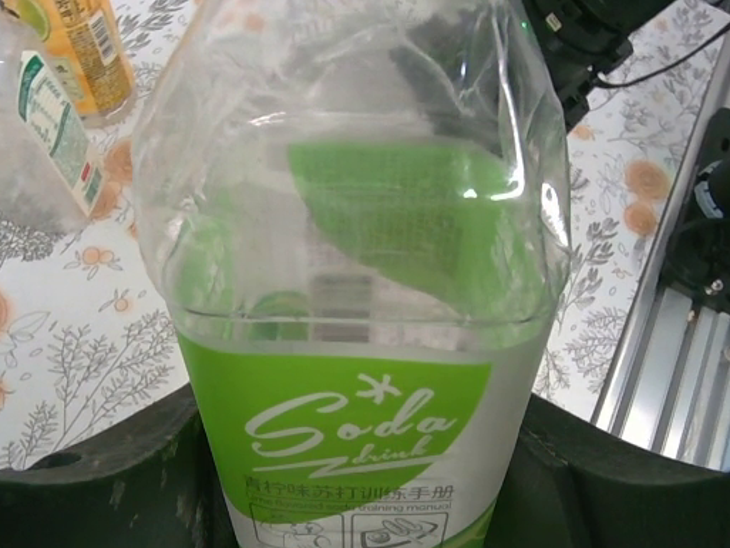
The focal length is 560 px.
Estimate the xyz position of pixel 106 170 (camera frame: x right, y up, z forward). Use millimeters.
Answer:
(-186, 75, 397)

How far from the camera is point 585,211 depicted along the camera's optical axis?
17.60 inches

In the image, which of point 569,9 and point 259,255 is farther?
point 569,9

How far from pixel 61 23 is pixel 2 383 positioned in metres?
0.219

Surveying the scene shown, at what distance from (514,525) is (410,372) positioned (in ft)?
0.127

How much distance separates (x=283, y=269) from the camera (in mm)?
69

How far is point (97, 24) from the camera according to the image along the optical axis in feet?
1.127

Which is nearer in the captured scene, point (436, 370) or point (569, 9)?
point (436, 370)

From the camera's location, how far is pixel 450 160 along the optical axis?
0.071m

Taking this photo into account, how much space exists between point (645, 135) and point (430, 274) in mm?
497

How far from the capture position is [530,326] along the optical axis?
71 mm

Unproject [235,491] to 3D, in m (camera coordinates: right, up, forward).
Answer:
(-0.021, -0.035, 0.089)

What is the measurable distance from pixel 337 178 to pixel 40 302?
351 millimetres

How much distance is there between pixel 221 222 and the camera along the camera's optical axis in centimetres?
7.1

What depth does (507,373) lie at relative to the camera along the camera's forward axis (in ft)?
0.239

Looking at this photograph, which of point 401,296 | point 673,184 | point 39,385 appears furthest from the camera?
point 673,184

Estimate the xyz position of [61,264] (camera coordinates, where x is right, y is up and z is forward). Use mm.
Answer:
(-202, 7, 366)

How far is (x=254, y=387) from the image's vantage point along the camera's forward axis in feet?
0.236

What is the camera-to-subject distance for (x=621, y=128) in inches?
19.28

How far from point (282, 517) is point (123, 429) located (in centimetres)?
2.9

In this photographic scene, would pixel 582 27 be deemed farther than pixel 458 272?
Yes

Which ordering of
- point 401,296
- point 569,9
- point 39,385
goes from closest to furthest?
point 401,296, point 569,9, point 39,385
